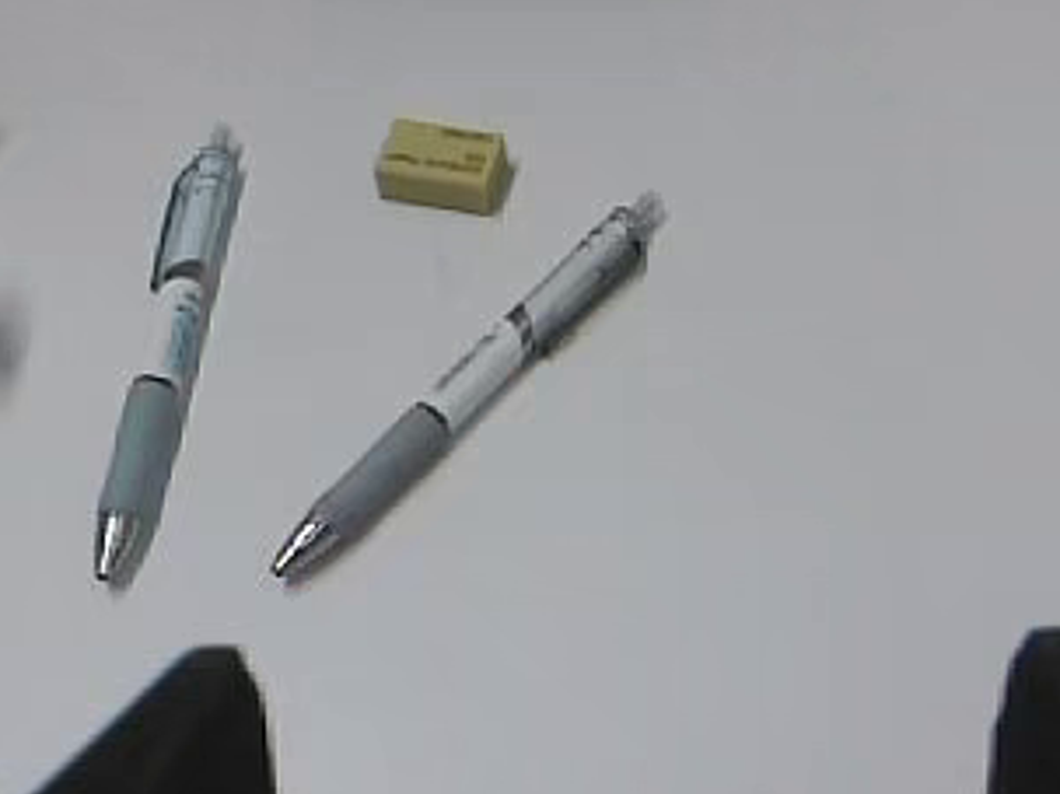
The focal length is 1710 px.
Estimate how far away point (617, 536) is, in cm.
39.9
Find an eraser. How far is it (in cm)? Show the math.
Location: (442, 166)
Edges: (381, 156), (508, 177)
Span in the image = √((508 − 381)² + (177 − 156)²) = 129 px
Actual span ≈ 3.5 cm
Depth = focal length × actual span / span in the image = 1710 × 3.5 / 129 = 46.4 cm
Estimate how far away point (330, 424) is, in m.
0.420
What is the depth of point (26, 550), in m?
0.399
